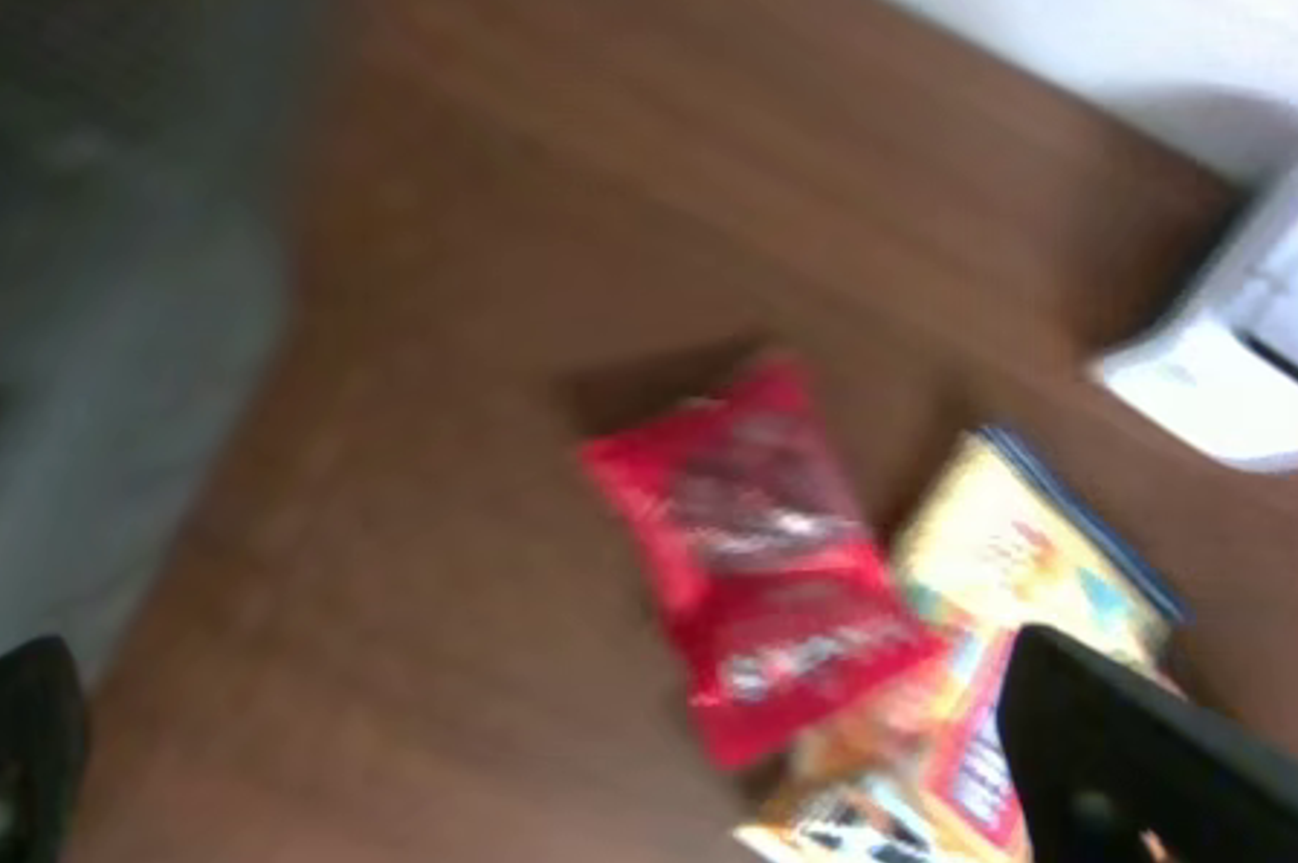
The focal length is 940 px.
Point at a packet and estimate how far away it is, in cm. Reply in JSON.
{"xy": [795, 632], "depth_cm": 40.4}
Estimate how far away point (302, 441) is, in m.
0.43
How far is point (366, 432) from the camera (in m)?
0.43
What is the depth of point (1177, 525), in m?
0.47
